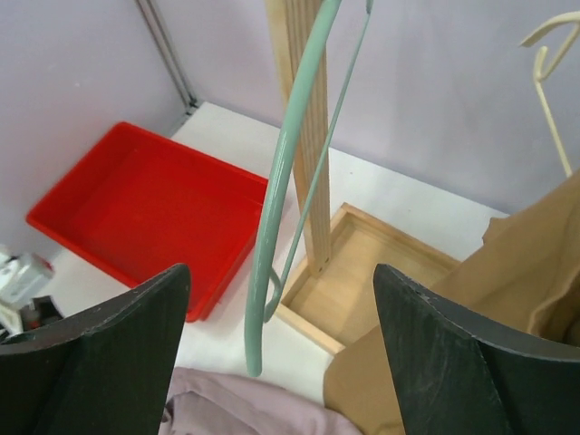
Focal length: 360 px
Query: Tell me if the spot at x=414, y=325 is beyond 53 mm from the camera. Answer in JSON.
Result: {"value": true}
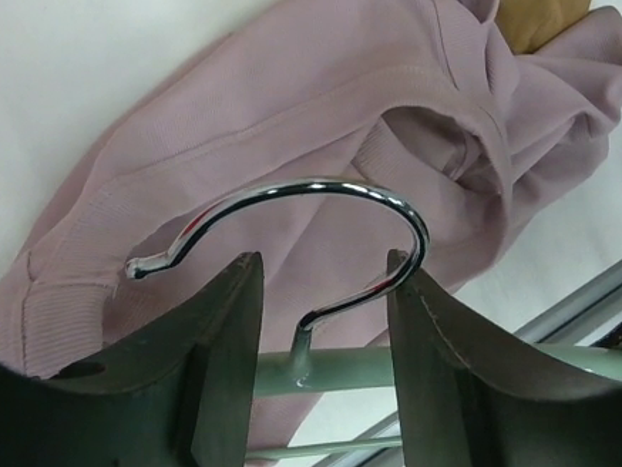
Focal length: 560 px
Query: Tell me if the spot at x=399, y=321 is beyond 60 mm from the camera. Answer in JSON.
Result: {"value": true}
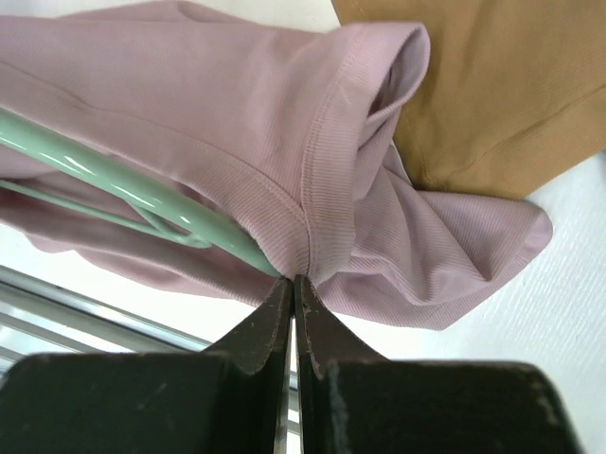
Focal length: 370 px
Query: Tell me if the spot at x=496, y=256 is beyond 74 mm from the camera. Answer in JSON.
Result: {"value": true}
